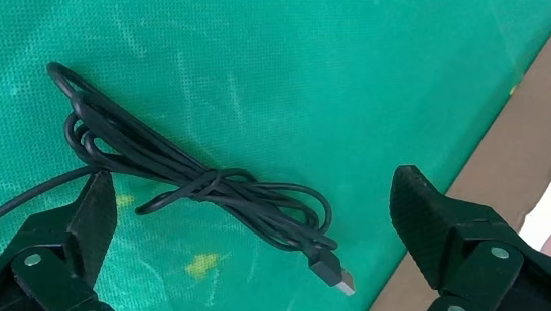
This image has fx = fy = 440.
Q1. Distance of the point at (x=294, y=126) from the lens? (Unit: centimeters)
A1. about 20.3cm

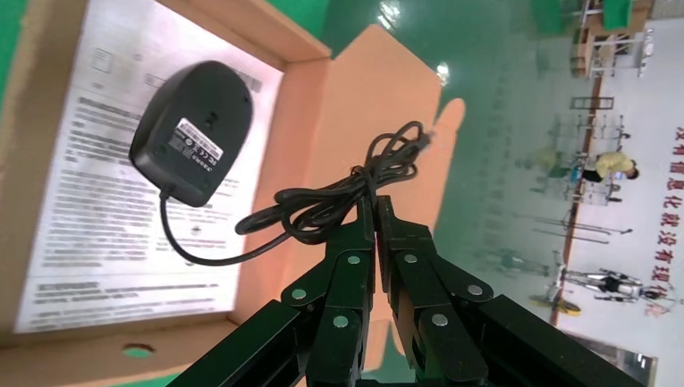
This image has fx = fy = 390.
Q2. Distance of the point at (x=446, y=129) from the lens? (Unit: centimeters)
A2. about 48.6cm

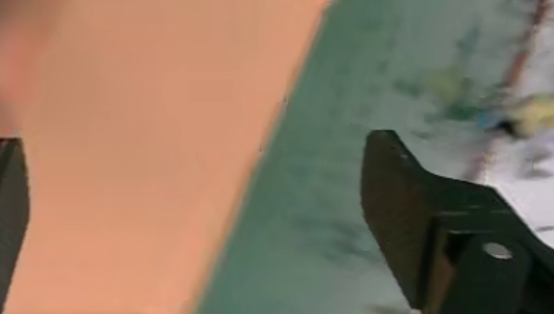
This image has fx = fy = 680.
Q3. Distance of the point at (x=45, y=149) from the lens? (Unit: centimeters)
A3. about 30.1cm

